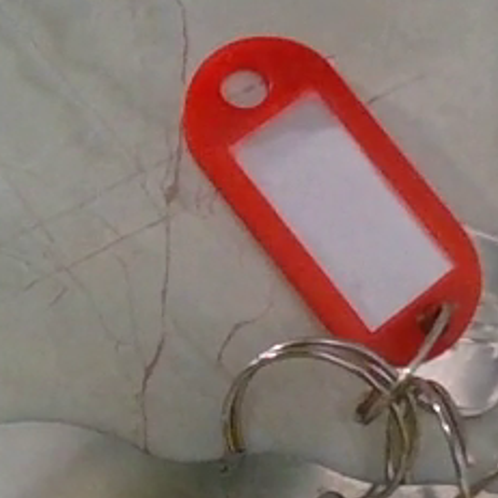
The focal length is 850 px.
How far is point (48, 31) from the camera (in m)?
0.110
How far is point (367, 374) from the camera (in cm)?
10.9
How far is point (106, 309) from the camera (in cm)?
10.6
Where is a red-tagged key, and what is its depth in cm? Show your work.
Pixel: (363, 240)
Endpoints: (214, 52), (447, 343)
Span in pixels = √((447 − 214)² + (343 − 52)²) = 373 px
Physical span ≈ 4.9 cm
Depth = focal length × physical span ÷ span in pixels = 850 × 4.9 ÷ 373 = 11.2 cm
